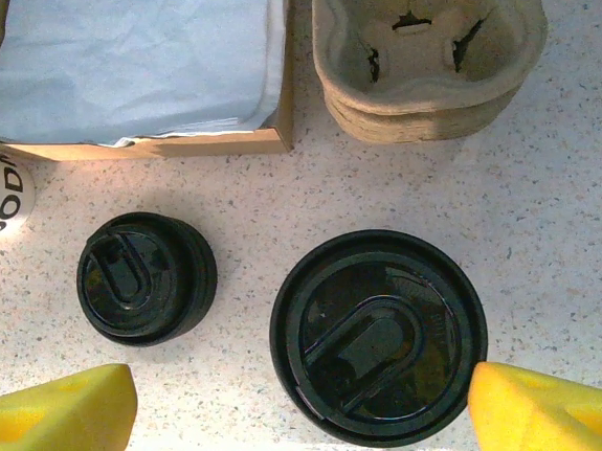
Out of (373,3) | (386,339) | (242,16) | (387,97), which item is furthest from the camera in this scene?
(242,16)

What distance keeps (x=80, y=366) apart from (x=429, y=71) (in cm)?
31.4

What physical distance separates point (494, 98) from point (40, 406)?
0.197 m

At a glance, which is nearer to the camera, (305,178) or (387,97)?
(387,97)

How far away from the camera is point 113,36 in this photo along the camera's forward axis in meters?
0.287

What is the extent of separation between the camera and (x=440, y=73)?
236mm

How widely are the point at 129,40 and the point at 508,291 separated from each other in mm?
308

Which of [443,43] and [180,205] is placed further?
[180,205]

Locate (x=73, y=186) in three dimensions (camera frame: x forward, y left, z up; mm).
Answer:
(313, 175, 30)

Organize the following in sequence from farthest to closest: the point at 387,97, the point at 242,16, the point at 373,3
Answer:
the point at 242,16, the point at 373,3, the point at 387,97

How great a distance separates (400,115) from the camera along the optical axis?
0.673ft

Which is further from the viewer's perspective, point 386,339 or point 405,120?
point 405,120

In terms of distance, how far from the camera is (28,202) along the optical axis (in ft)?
1.015

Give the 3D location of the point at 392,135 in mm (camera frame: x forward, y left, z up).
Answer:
(226, -50, 49)

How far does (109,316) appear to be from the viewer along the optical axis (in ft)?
0.838

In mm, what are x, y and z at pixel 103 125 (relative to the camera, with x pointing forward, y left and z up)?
(281, 137, 69)

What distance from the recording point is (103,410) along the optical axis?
7.9 centimetres

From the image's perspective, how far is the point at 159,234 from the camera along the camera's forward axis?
0.257m

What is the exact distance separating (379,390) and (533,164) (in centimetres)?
19.8

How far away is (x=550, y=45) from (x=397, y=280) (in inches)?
8.91

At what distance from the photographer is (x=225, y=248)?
0.293 meters

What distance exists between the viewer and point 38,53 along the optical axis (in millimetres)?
294

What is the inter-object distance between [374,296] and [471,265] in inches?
5.52
